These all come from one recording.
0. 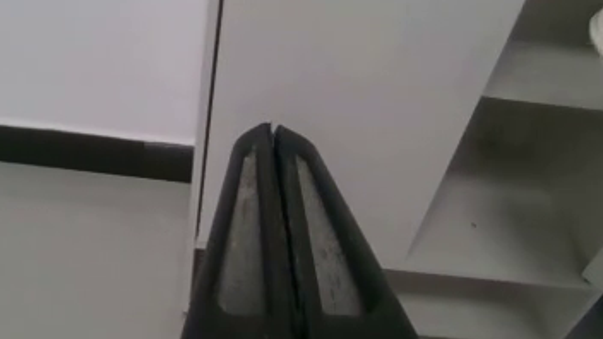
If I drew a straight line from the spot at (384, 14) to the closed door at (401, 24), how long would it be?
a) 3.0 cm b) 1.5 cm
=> b
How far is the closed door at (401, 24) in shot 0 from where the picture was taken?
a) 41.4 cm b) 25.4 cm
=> a
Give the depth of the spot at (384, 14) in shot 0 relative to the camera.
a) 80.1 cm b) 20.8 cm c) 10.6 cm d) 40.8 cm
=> d
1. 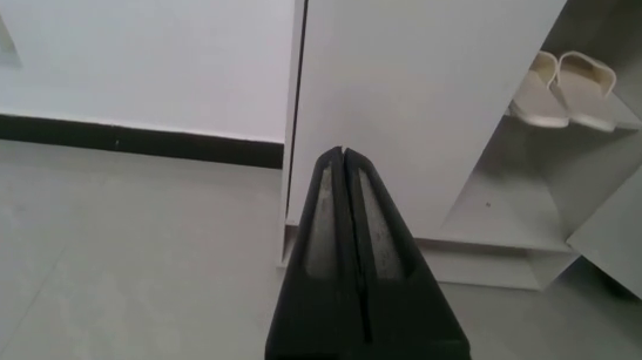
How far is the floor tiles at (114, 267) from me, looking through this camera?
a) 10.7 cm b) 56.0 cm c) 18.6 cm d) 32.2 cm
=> b
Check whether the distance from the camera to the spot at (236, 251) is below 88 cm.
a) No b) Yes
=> b
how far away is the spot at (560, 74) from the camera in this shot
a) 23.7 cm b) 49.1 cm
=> b
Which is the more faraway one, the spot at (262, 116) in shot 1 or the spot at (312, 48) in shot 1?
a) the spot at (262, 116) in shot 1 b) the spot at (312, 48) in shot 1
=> a
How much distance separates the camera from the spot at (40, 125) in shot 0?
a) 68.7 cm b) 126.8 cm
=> a
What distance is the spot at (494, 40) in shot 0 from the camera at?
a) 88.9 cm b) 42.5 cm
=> b
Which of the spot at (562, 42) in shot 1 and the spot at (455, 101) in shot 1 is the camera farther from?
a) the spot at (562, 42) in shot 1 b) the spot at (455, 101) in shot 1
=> a
